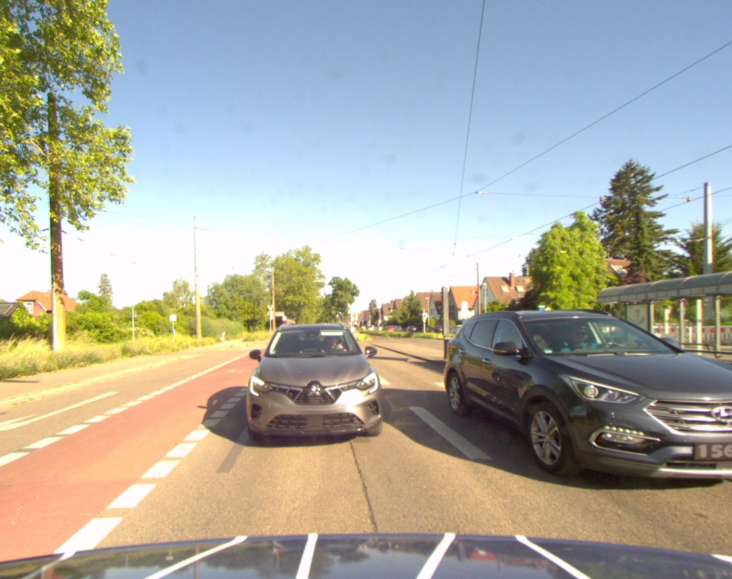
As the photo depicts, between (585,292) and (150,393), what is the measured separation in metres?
43.3

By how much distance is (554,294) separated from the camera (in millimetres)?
41900

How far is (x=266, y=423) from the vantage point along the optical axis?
450cm

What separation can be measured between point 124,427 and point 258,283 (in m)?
59.7

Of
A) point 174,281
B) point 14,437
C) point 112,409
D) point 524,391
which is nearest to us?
point 524,391

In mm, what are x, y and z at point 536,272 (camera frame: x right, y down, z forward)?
(17072, -1491, 44750)

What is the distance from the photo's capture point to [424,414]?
24.2 ft

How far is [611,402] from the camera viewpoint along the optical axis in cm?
367

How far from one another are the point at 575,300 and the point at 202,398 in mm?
42342

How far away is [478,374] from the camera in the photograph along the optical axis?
5.92 meters

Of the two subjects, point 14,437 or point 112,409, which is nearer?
point 14,437

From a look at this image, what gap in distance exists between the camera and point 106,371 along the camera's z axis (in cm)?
1373

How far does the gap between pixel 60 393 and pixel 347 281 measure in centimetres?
5443

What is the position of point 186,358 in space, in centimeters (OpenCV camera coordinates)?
(-940, 359, 1970)

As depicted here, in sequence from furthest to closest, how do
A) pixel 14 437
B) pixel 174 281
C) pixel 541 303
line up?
1. pixel 174 281
2. pixel 541 303
3. pixel 14 437

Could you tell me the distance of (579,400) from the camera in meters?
3.87

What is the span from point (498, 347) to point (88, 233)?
14.7 m

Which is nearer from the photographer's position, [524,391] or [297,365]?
[524,391]

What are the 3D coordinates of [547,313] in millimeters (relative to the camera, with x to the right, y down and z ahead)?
(17985, 2694, 43851)

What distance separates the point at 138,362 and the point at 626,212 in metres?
81.2

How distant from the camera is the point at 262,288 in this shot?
64.5 m

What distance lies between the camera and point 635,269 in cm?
4571

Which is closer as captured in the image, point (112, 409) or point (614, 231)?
point (112, 409)
